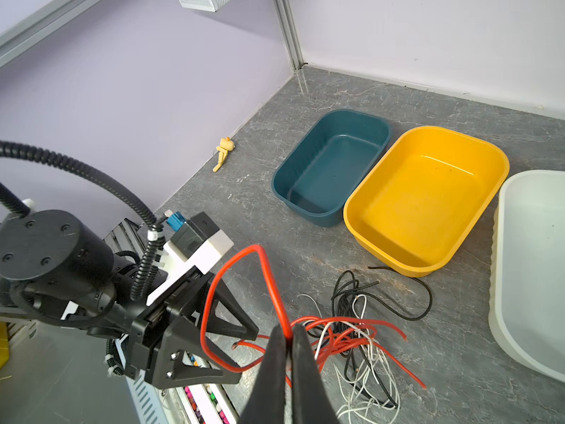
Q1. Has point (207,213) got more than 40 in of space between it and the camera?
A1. no

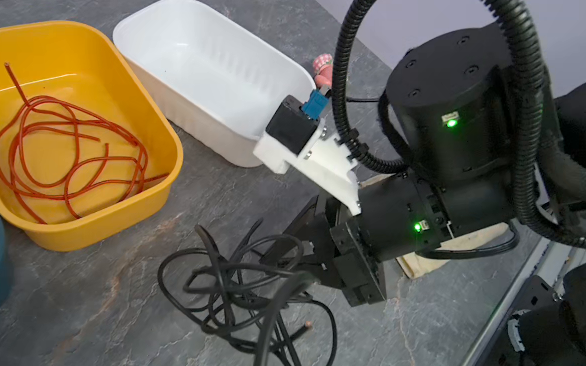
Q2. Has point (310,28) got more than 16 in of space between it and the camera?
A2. yes

